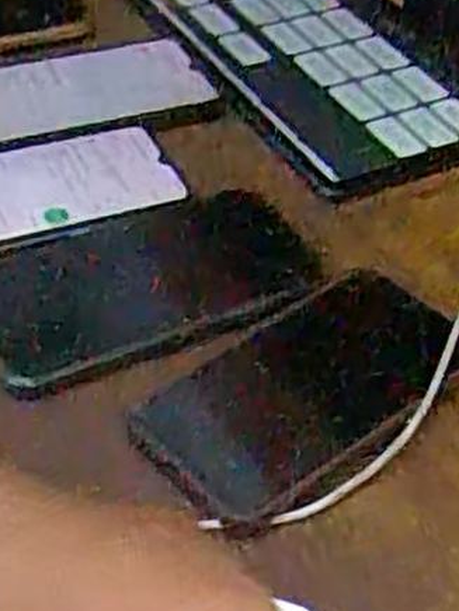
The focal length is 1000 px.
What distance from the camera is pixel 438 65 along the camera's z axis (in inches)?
25.50

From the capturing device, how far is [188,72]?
611 mm

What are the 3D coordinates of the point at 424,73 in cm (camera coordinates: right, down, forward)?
(11.9, -14.3, 63.9)

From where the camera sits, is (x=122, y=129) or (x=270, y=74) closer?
(x=122, y=129)

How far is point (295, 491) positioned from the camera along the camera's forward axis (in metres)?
0.41

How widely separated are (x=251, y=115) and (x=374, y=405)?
0.22 metres

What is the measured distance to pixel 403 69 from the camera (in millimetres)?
643

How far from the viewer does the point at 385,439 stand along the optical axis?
43.2 cm

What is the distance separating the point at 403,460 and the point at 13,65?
1.099ft

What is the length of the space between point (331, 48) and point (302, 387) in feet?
0.96

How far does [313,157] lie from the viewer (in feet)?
1.91

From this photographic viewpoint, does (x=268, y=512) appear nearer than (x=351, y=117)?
Yes

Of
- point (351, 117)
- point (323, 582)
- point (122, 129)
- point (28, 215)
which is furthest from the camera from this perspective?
point (351, 117)

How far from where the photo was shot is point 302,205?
542mm

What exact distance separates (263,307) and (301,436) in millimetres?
77

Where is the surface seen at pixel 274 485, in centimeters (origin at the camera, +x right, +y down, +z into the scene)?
(1.8, 7.4, 40.7)

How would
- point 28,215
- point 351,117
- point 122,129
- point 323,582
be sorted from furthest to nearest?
point 351,117
point 122,129
point 28,215
point 323,582

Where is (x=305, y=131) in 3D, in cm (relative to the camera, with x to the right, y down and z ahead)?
(4.4, -10.2, 59.8)

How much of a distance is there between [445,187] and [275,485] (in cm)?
24.8

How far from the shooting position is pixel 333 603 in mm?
384

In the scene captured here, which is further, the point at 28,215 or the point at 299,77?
the point at 299,77

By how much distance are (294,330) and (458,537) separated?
0.12 metres

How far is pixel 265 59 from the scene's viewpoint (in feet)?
2.12
